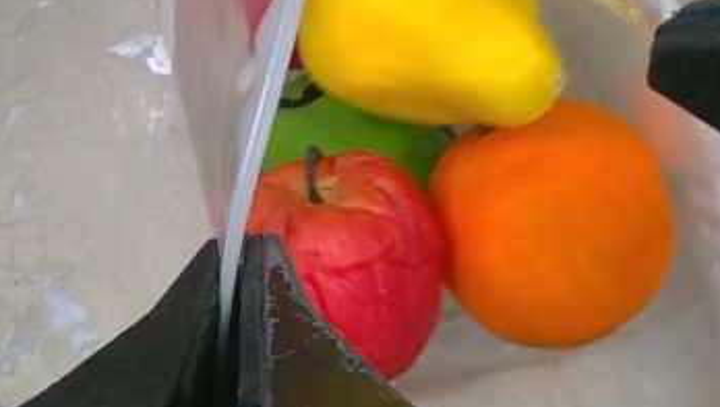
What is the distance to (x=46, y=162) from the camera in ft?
1.263

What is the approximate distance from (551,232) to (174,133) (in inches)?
7.34

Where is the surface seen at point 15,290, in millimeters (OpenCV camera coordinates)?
(-155, 39, 394)

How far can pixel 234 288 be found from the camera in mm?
115

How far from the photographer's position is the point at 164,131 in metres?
0.379

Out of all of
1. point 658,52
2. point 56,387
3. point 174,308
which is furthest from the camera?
point 658,52

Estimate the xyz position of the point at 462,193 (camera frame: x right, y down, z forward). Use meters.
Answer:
(0.029, -0.004, 0.262)

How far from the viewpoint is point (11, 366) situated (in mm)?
399

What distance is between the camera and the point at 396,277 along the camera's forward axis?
0.800ft

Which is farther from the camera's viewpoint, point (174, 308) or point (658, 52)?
point (658, 52)

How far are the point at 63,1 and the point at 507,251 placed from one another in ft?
0.759

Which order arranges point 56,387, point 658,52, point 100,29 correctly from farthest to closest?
point 100,29 → point 658,52 → point 56,387

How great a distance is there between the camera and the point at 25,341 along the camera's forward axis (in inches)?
15.62

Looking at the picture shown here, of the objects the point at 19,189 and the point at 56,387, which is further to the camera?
the point at 19,189

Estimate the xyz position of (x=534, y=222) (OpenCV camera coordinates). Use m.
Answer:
(0.048, 0.004, 0.254)

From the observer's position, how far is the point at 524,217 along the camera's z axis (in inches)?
10.02

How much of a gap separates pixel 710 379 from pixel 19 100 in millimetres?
312

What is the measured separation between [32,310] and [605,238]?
0.259 metres

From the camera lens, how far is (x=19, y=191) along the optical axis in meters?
0.388

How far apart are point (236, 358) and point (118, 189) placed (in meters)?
0.302

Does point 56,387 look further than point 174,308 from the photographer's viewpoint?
No

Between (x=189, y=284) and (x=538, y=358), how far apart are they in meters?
0.285

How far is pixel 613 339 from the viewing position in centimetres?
37.6
